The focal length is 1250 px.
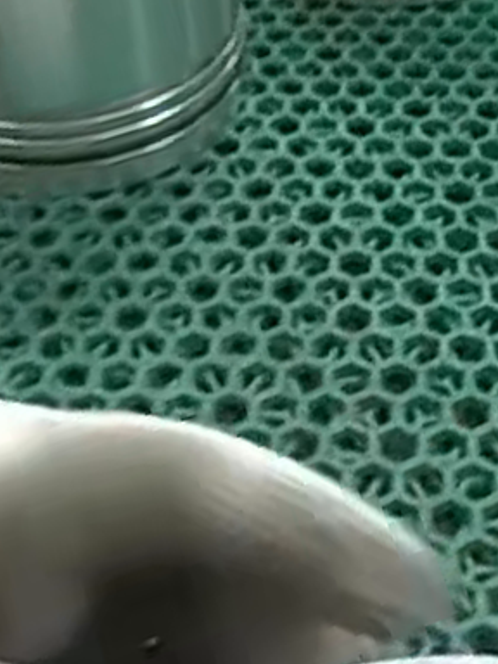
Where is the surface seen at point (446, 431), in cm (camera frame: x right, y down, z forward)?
(4.8, 2.4, 30.7)

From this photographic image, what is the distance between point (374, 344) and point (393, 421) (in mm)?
24

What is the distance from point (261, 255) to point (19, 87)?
8.1 centimetres

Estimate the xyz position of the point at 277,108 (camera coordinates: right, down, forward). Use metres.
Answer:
(0.009, -0.071, 0.391)

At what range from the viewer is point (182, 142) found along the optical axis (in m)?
0.373

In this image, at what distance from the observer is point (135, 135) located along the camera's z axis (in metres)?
0.357

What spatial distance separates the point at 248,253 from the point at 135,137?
47 millimetres

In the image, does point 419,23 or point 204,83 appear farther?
point 419,23

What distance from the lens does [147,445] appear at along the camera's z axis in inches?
7.91

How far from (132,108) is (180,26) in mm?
27

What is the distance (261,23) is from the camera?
42.2 centimetres

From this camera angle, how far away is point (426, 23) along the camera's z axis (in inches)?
16.52

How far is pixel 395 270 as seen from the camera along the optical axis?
343 millimetres

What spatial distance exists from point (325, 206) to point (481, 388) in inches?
3.02

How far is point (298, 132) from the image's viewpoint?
1.260ft

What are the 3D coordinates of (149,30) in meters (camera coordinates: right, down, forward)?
(-0.028, -0.083, 0.339)

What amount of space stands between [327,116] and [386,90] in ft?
0.078

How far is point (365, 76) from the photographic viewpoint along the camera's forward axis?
401 millimetres

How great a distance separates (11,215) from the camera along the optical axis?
366 mm
